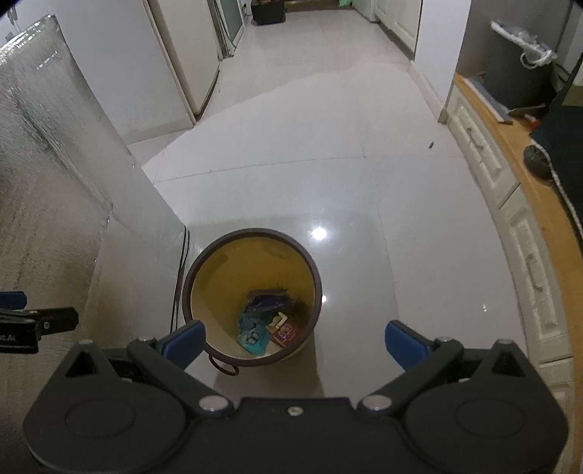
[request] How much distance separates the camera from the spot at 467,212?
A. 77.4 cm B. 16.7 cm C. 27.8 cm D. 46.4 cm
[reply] A.
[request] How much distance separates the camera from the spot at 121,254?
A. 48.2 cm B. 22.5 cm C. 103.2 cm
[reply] A.
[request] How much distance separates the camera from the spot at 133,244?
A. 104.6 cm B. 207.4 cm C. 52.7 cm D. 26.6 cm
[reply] C.
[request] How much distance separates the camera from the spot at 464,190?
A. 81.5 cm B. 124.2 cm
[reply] A.
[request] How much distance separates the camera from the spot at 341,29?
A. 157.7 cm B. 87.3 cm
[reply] A.
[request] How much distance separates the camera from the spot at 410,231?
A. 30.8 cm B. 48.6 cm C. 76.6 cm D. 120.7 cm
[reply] C.
